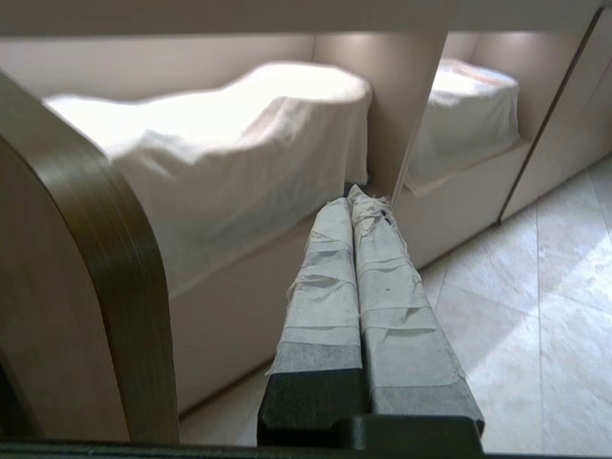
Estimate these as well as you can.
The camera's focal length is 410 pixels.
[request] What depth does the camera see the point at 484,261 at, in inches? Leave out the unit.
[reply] 61.6
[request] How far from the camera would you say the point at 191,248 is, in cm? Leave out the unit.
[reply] 73.1
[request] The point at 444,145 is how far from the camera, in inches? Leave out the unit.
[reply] 47.9
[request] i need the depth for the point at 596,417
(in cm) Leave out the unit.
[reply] 105.1
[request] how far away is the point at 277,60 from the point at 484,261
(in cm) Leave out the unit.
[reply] 110.1
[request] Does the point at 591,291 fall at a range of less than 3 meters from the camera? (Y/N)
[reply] Y.
